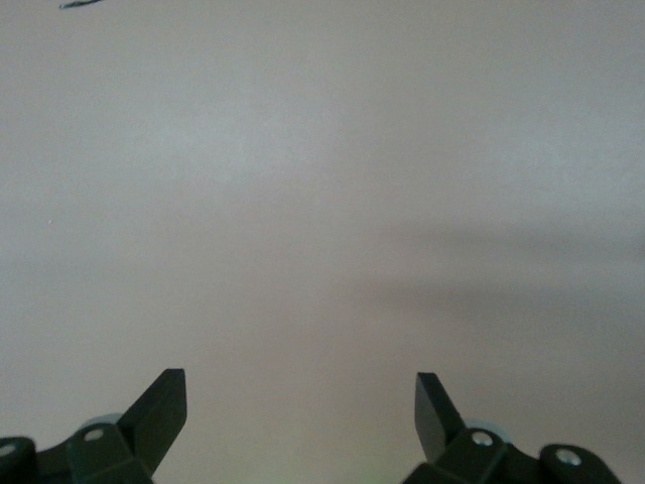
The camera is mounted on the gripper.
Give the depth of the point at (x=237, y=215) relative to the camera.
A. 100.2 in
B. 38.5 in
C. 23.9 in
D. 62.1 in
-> C. 23.9 in
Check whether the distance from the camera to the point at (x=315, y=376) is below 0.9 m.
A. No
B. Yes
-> B. Yes
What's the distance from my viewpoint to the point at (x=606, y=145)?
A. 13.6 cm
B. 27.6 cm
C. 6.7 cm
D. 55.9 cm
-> D. 55.9 cm
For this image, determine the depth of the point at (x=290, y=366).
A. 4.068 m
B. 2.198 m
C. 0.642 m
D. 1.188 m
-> C. 0.642 m
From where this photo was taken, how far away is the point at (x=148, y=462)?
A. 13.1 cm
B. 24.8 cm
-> A. 13.1 cm
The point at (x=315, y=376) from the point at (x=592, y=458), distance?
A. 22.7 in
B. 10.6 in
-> A. 22.7 in
